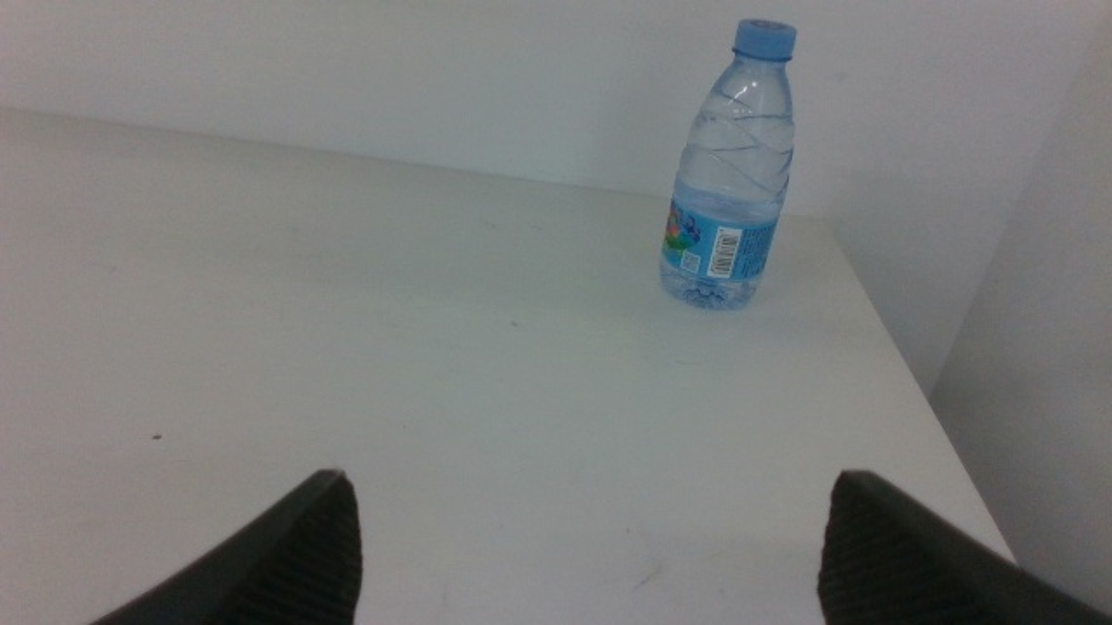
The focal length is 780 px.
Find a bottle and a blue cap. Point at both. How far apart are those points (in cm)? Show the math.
Bottle: pixel (735, 162), depth ≈ 44.4 cm
Blue cap: pixel (761, 42), depth ≈ 42.2 cm
Offset in the image plane ≈ 6.0 cm
Depth offset = 44.4 − 42.2 = 2.2 cm
Total distance = √(offset in the image plane² + depth offset²) = √(6.0² + 2.2²) = 6.4 cm
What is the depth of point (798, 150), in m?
0.61
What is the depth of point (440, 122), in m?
0.61
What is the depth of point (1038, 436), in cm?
57.0
